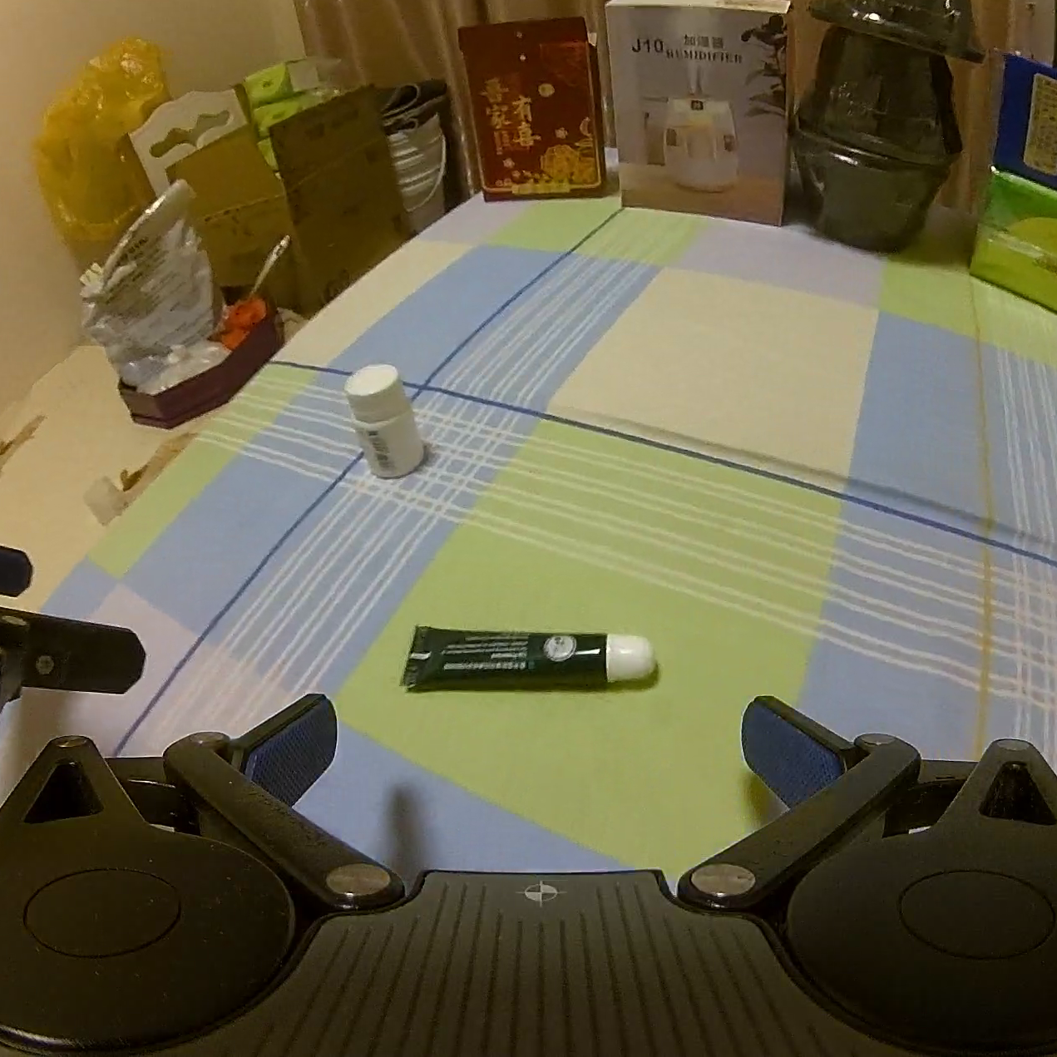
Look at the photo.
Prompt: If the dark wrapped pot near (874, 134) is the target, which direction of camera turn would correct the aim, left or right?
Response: right

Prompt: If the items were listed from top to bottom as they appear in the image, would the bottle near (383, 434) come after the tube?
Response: no

